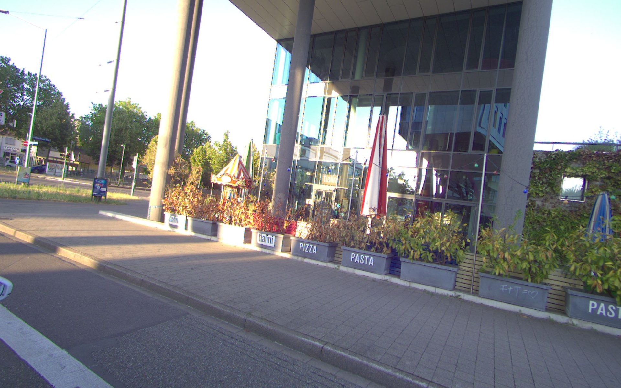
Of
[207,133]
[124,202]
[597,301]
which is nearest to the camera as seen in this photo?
[597,301]

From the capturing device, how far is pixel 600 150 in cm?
1544

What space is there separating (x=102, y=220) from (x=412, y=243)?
964 cm

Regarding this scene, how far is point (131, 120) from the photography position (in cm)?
6607

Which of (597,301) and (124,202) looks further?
(124,202)

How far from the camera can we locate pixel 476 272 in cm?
580

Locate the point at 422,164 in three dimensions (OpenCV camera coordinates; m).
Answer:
(5.10, -1.70, 14.68)

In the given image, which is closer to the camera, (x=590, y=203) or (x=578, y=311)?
(x=578, y=311)

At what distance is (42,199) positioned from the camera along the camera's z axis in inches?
570

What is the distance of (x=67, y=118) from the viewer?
4973cm

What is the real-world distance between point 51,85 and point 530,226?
72.1 meters

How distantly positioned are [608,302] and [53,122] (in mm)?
61764

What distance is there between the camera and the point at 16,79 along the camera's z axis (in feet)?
166

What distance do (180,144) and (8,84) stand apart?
2304 inches

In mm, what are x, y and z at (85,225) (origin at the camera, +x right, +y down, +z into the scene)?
(-6253, 612, 8826)

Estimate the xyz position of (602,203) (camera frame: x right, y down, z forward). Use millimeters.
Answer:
(11534, 33, 12658)

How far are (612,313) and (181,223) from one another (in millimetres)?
9727

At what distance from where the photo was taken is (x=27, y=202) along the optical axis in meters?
13.4

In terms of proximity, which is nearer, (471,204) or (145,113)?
(471,204)

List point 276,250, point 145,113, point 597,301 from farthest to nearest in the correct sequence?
point 145,113, point 276,250, point 597,301

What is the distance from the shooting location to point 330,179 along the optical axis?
17492 mm

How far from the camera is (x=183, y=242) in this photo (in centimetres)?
815

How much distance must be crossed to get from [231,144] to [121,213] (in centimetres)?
1956
